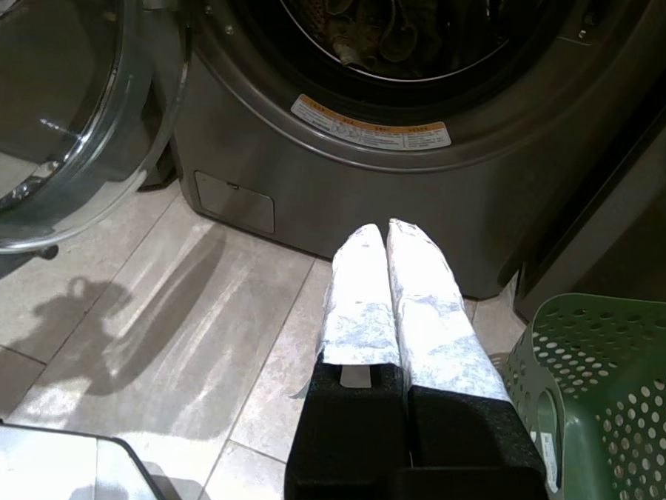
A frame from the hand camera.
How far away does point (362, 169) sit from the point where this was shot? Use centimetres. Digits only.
75.8
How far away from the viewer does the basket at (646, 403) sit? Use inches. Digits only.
28.4
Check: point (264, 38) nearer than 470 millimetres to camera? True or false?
False
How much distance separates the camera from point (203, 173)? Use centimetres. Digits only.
92.5
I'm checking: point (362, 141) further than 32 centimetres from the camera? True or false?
True
